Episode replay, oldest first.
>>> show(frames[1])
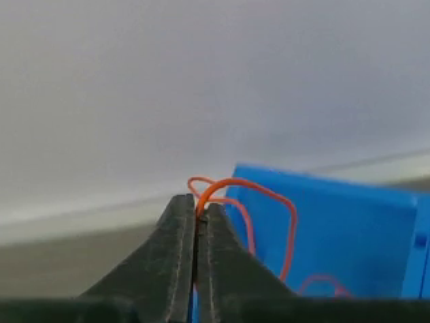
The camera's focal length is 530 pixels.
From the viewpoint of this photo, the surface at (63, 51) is 0.411m away.
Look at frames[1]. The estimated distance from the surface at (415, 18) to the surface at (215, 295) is 0.376m.
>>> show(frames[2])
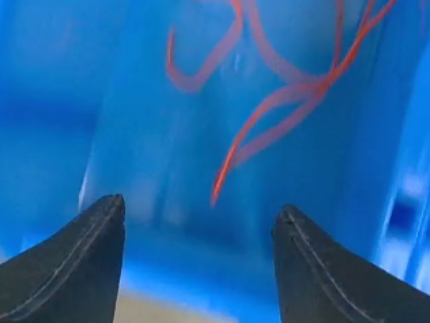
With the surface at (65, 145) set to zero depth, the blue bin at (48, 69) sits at -0.034m.
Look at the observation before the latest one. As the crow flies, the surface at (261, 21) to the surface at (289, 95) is 0.088m.
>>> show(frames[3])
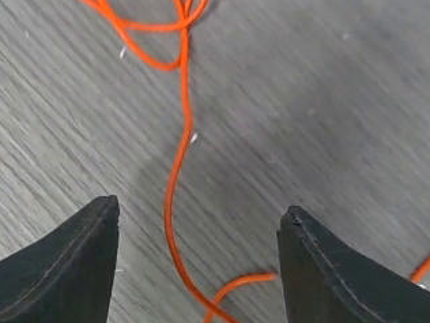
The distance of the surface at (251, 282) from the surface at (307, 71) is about 0.066m.
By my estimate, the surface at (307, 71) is 0.155m from the camera.
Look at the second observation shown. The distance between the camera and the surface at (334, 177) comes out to 0.257m.
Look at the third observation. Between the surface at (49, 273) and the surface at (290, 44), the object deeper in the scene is the surface at (290, 44).
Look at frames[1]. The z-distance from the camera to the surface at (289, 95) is 0.465m.
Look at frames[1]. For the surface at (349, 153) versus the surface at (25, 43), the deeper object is the surface at (349, 153).
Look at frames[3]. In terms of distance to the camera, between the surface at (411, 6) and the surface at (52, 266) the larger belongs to the surface at (411, 6).
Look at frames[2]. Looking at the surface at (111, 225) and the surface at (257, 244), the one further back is the surface at (257, 244).
